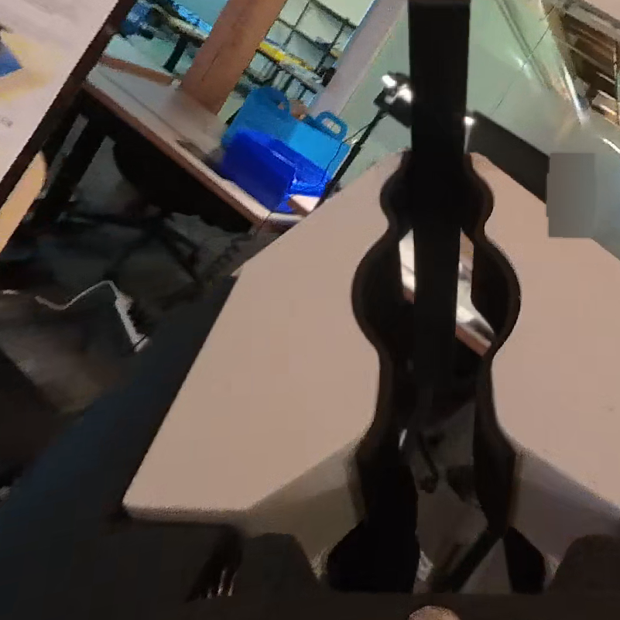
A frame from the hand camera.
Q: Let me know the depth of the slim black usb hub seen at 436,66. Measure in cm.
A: 10.4
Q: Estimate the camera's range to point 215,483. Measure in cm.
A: 7.4
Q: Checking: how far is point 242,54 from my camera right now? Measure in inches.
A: 123.2
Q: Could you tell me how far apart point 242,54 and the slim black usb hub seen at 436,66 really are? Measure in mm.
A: 3300
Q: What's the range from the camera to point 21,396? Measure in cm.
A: 92.3
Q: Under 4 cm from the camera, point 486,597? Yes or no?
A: No
